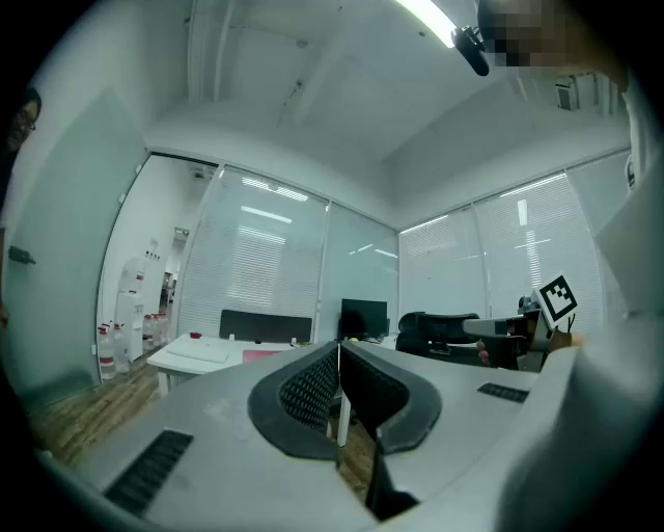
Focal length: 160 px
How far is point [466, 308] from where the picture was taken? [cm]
135.4 cm
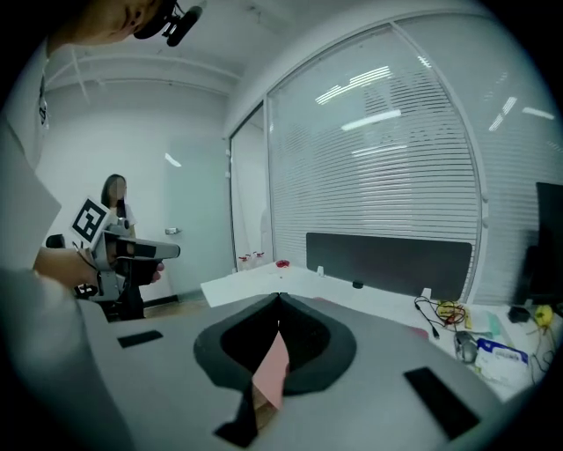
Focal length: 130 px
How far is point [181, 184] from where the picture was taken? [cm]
139.8 cm
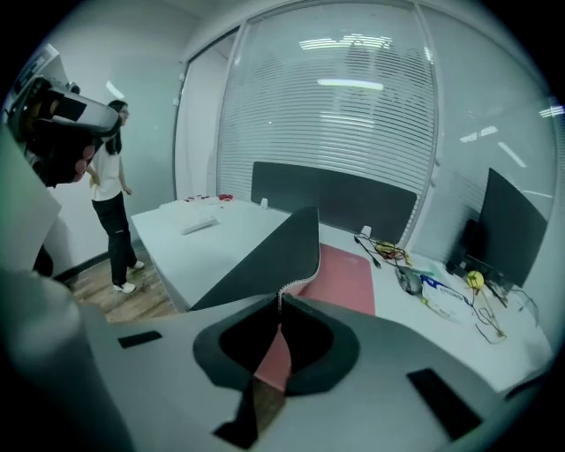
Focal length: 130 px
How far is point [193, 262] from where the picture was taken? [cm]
27.7 cm
